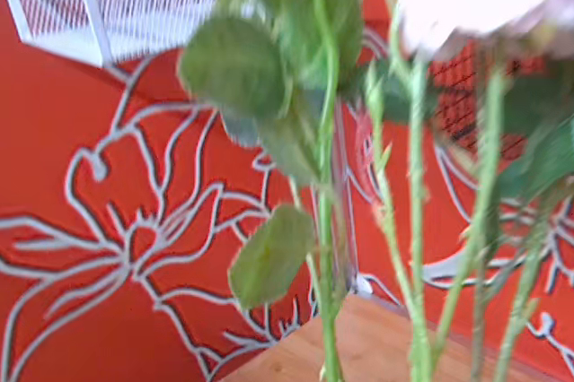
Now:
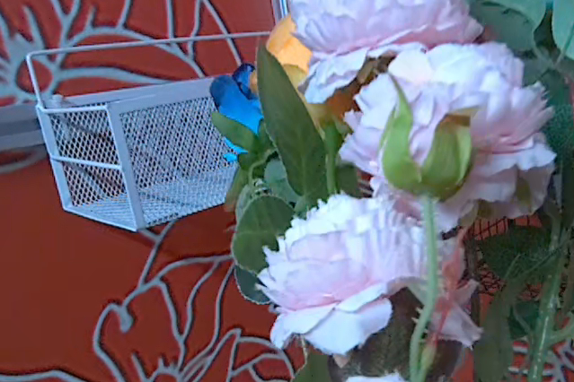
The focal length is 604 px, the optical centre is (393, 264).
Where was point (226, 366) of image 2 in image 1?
[209, 221]
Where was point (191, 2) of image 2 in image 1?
out of view
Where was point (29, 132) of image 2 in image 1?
out of view
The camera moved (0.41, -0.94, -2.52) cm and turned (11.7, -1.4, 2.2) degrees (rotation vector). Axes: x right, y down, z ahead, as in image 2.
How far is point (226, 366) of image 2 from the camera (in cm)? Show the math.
Match in image 1: (209, 221)
Lens distortion: small, but non-square pixels can throw off triangulation
Estimated depth ~ 69.2 cm
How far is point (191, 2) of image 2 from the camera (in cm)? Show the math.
Match in image 1: out of view, so can't triangulate
Estimated depth ~ 60.6 cm
